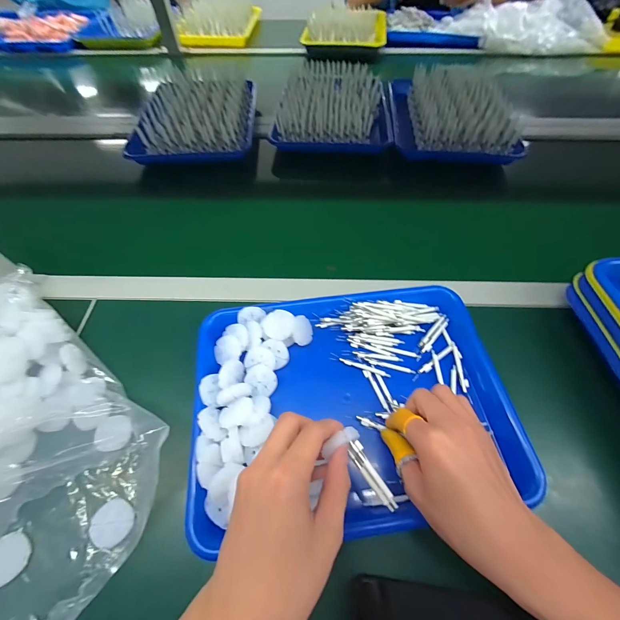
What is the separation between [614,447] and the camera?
0.324m

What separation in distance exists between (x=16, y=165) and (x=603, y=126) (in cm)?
189.8

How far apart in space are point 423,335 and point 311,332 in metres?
0.140

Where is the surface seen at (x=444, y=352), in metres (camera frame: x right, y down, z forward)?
(0.161, 0.051, 0.355)

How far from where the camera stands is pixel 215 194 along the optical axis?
752 millimetres

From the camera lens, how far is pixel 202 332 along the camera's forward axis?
0.349 metres

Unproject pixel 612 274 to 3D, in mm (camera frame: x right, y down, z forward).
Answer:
(344, -40, 338)

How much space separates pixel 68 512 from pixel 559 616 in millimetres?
398

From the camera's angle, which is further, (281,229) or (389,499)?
(281,229)

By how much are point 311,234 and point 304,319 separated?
0.551m

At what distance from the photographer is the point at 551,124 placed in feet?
3.719

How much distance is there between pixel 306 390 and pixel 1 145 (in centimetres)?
120.5

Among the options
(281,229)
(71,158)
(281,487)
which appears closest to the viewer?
(281,487)

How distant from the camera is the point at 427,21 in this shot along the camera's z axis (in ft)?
2.930

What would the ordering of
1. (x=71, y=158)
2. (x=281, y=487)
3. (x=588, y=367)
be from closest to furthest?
(x=281, y=487)
(x=588, y=367)
(x=71, y=158)

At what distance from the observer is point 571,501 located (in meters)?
0.294

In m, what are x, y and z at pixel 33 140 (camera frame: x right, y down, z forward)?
(-0.889, -0.546, 0.956)

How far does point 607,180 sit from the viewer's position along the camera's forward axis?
48.79 inches

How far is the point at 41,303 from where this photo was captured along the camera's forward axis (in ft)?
1.233

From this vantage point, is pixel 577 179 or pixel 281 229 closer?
pixel 281 229

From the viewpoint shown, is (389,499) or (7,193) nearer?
(389,499)

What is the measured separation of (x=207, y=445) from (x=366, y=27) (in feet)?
3.638

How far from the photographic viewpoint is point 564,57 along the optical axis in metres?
0.795
